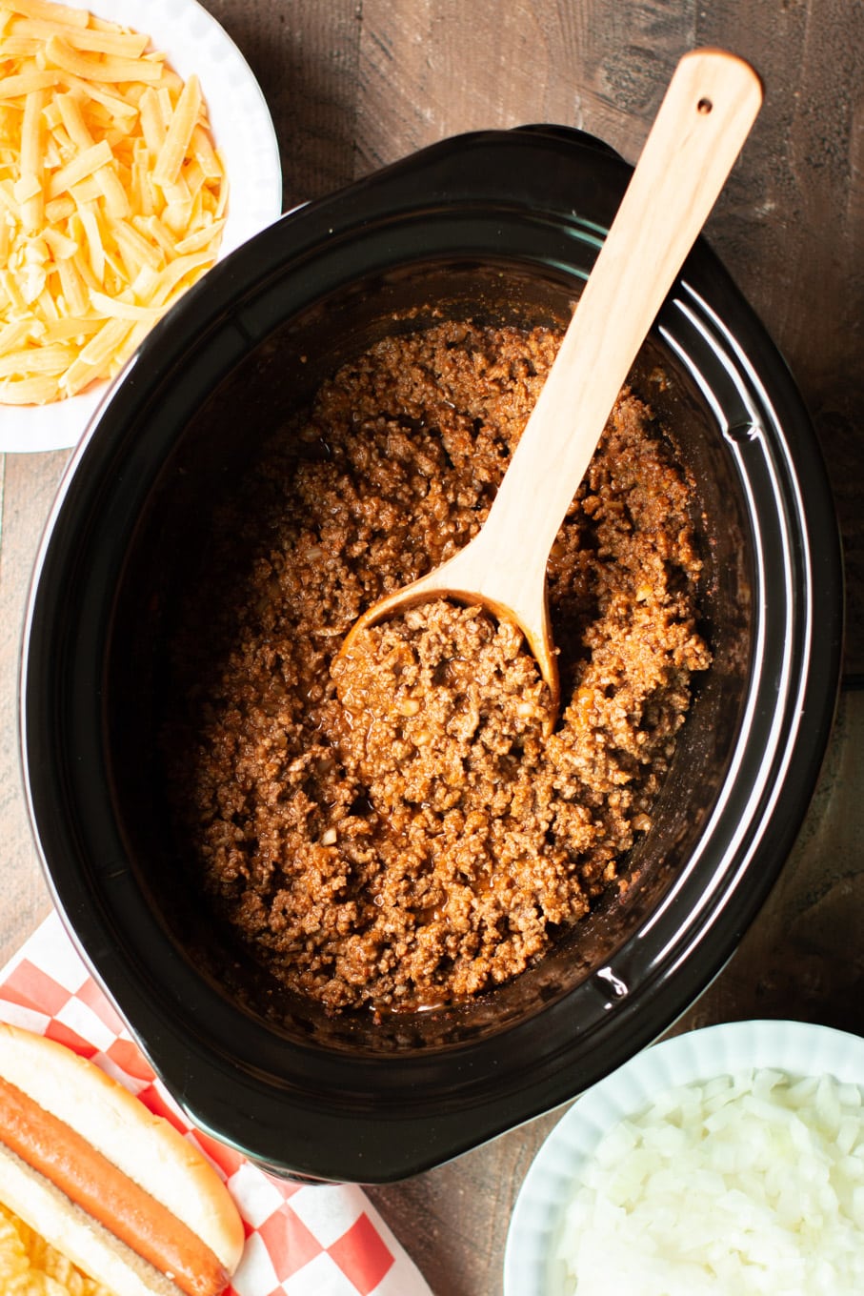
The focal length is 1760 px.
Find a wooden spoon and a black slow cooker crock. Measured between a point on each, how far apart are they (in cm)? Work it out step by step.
Wooden spoon: at (600, 350), depth ≈ 55.0 cm
Black slow cooker crock: at (137, 586), depth ≈ 58.5 cm
Offset across the image ≈ 16.7 cm
Depth offset = 58.5 - 55.0 = 3.5 cm
Distance = √(offset across the image² + depth offset²) = √(16.7² + 3.5²) = 17.1 cm
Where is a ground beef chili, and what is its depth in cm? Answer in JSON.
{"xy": [431, 696], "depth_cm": 59.7}
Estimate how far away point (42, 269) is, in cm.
66.2
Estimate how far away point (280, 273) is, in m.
0.554
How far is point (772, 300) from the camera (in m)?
0.674
